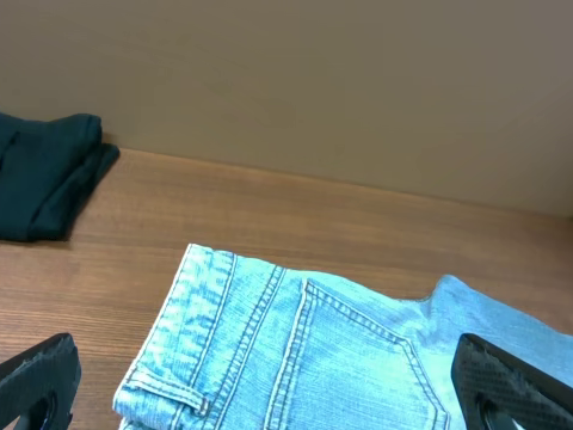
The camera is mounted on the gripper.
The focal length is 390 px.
Camera distance of the surface at column 373, row 382? Measure in inches. Just the number. 11.9
Camera distance of the surface at column 121, row 330? Measure in inches. Just the number. 11.6
Camera distance of the surface at column 37, row 98? Measure in inches. Just the number. 20.3
Camera distance of the surface at column 297, row 352? Measure in inches. Just the number. 11.6
Camera distance of the surface at column 143, row 22? Measure in inches. Just the number. 18.8
Camera distance of the surface at column 93, row 243? Measure in inches. Just the number. 14.7
please estimate depth for the surface at column 289, row 384
Measure in inches. Just the number. 10.8
Estimate, in the real 3D scene, the distance from the surface at column 37, row 98 to the surface at column 121, row 330. Measure in inches. Just the number. 15.6
